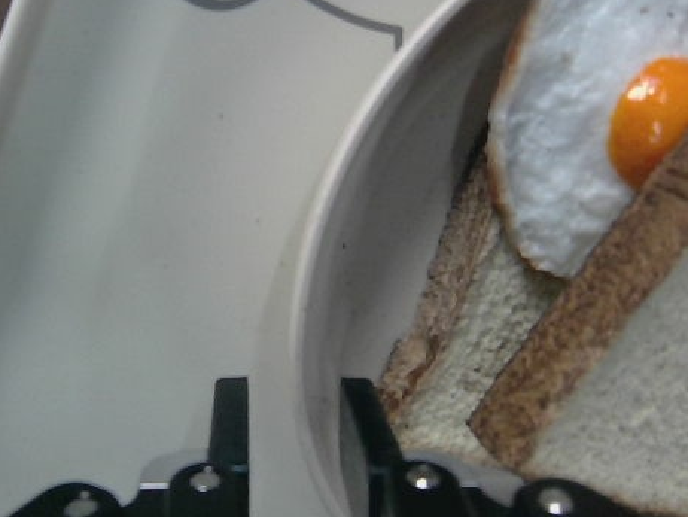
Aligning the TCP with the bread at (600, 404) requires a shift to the right.
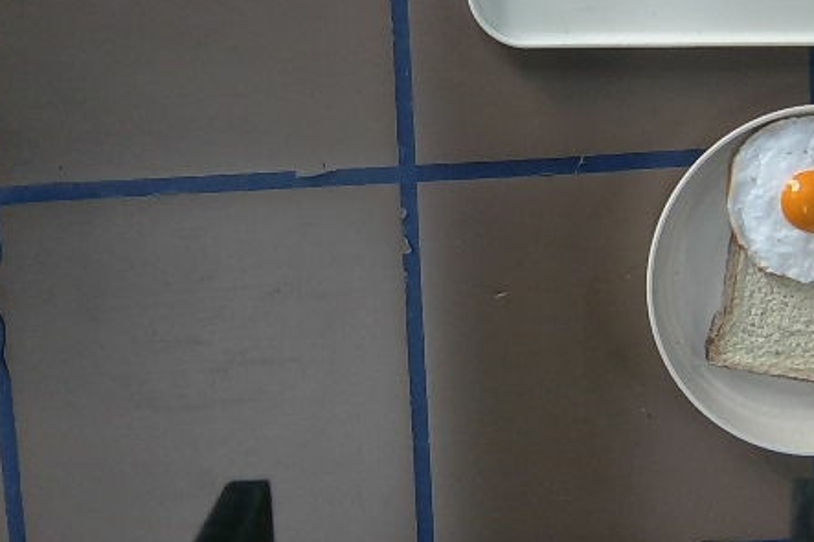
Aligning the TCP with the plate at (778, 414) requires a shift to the right.
